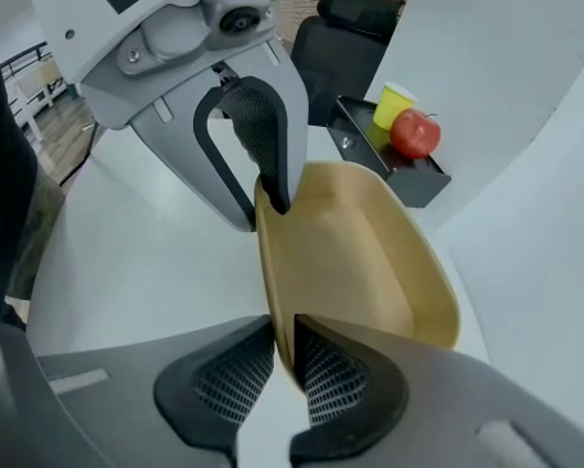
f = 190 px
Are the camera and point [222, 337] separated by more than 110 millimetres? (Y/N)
N

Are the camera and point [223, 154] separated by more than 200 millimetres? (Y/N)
Y

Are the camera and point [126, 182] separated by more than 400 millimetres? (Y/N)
N

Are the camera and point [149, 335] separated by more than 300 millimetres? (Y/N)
N

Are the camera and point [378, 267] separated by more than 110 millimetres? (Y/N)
Y

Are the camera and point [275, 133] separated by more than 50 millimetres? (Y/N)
Y

